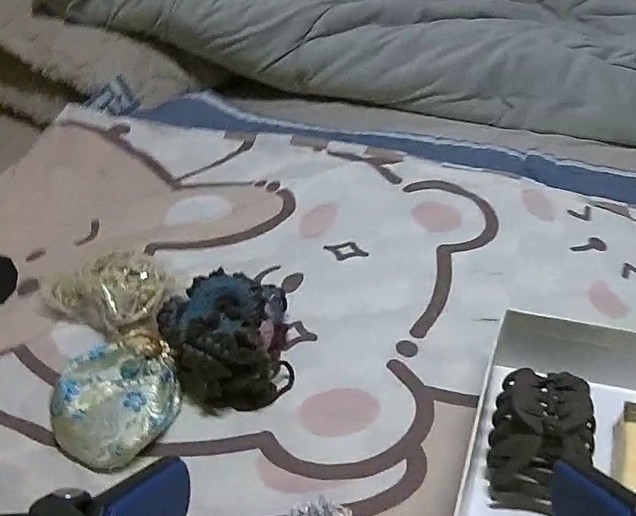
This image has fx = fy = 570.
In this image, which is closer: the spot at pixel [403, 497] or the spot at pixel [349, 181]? the spot at pixel [403, 497]
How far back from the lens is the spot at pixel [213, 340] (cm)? 33.8 cm
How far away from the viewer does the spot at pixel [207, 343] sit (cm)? 33.6 cm
